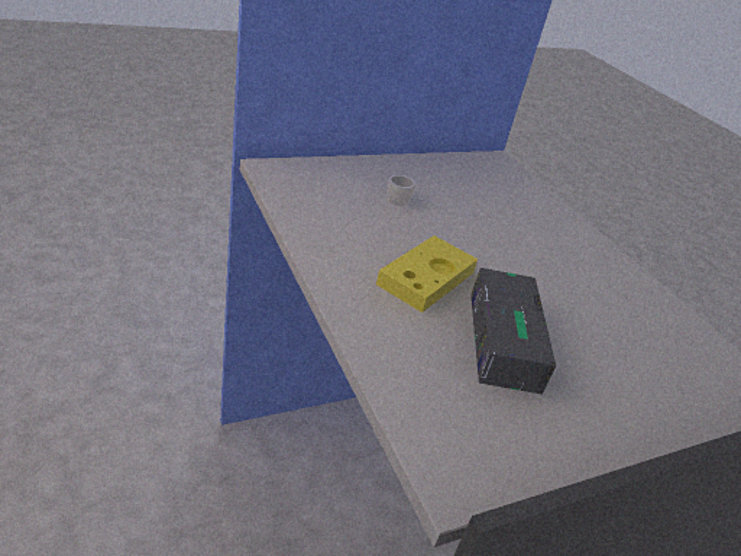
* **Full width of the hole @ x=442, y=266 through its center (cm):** 5
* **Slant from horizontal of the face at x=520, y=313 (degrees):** 0
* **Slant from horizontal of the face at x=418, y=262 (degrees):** 0
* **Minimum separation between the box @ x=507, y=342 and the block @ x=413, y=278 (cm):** 3
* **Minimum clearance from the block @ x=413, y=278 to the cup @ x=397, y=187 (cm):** 16
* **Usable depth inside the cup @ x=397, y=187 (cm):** 4
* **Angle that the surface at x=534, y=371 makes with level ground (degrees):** 90
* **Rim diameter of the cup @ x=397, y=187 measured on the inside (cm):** 5
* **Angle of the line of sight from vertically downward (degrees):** 54
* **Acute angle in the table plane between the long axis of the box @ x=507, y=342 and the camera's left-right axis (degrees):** 86
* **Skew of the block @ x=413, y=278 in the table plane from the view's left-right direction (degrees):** 52
